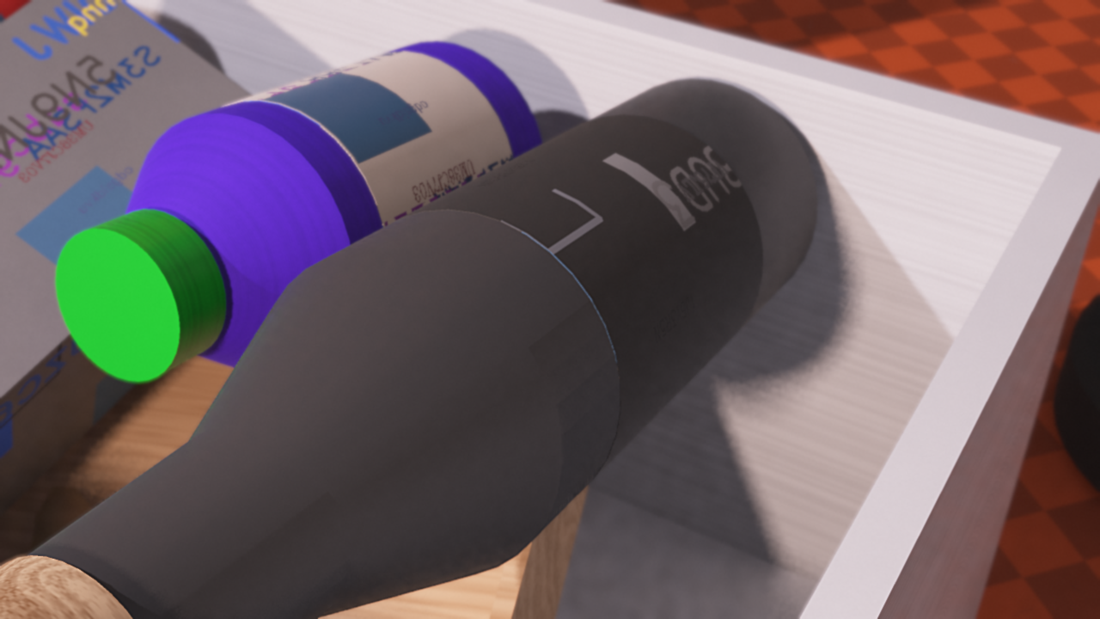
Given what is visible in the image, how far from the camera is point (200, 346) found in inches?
10.52

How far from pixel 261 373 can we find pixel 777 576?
0.26 metres

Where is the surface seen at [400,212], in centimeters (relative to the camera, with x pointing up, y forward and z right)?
(2.0, 29.2, -3.1)

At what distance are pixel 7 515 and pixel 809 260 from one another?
0.21 metres

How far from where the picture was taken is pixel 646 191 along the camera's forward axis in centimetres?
27.5

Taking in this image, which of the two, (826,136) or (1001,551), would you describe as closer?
(826,136)

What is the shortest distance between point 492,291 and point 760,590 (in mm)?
231

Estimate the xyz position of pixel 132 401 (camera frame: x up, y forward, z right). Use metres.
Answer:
(-0.025, 0.387, -0.114)

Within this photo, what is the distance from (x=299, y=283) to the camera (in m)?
0.23

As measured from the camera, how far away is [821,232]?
355 millimetres

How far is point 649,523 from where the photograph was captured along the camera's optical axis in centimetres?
44.7

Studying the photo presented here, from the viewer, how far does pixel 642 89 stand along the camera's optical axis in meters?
0.36

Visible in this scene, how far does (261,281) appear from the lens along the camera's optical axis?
27.1 cm

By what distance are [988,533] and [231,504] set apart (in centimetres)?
22.7

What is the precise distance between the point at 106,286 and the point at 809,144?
0.17 meters

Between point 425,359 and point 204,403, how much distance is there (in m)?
0.19

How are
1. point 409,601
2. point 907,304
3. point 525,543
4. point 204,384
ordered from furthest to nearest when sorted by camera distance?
point 204,384 > point 907,304 > point 409,601 > point 525,543

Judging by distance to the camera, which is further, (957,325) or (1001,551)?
(1001,551)

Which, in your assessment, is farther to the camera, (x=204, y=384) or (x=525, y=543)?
(x=204, y=384)

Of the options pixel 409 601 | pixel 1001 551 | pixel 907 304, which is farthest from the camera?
pixel 1001 551

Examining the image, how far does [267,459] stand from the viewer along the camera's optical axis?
7.69 inches

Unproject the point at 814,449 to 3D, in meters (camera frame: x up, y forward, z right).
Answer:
(-0.039, 0.398, 0.074)

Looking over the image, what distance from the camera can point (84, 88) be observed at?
0.35 metres
